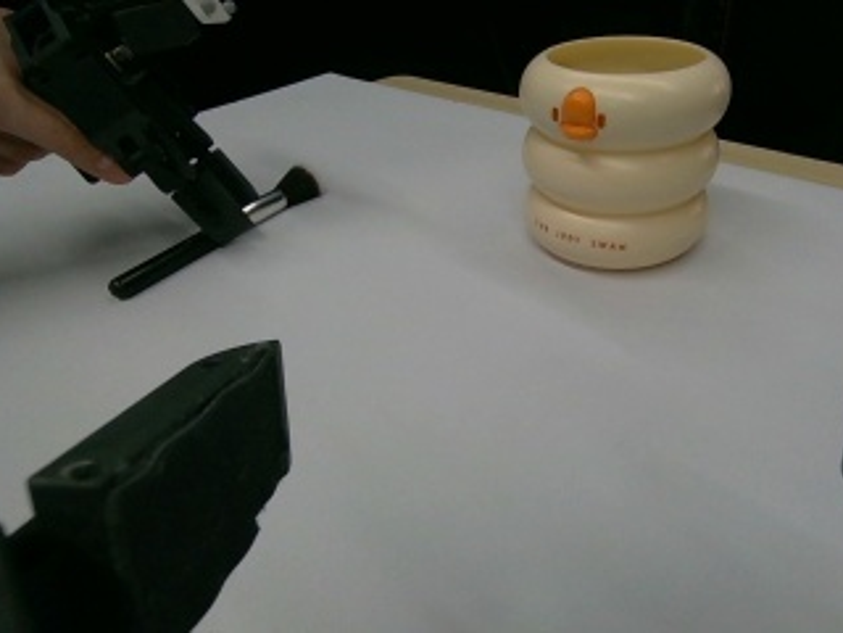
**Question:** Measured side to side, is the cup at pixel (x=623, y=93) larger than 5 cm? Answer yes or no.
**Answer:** yes

